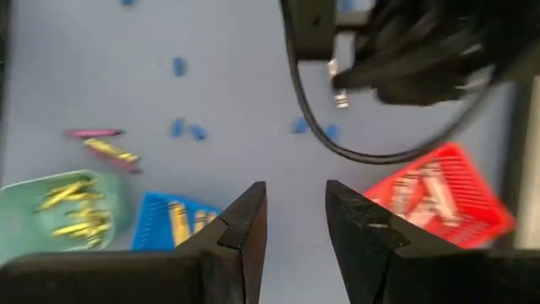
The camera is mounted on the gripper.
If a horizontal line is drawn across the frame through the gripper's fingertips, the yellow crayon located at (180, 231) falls below it.
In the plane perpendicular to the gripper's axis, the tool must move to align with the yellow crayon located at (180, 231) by 13.5 cm left and 18.6 cm down.
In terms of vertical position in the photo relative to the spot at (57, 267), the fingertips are further up.
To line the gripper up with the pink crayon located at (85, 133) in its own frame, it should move 28.0 cm left and 6.3 cm down.
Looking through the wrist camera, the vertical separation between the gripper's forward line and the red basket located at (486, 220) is 13.4 cm down.
